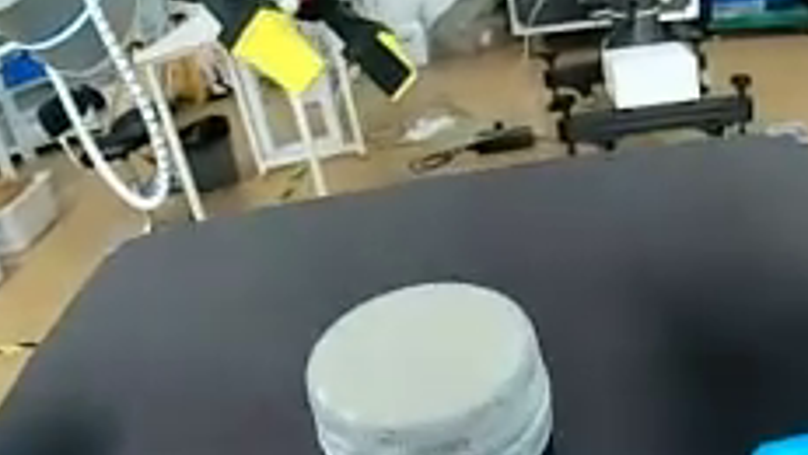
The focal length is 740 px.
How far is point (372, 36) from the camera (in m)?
0.398
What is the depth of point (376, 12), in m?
3.919
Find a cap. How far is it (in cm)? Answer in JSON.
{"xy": [431, 386], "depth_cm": 11.4}
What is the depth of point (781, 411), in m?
0.363
